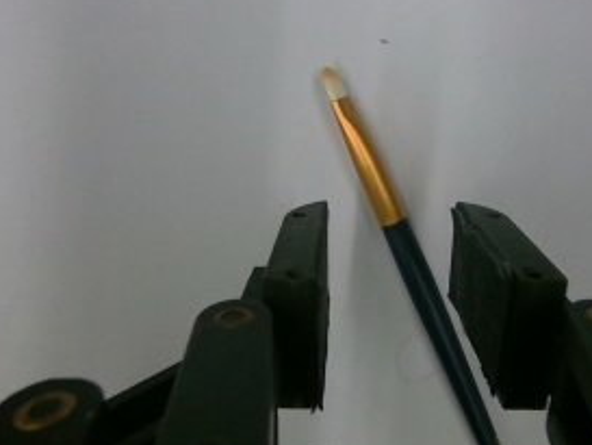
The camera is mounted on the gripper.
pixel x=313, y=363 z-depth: 7 cm
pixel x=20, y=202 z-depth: 15 cm
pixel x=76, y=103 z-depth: 14 cm
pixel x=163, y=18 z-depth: 13 cm
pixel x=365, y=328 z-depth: 14 cm
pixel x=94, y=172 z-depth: 14 cm
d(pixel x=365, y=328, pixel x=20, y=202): 11 cm
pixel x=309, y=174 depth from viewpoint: 13 cm
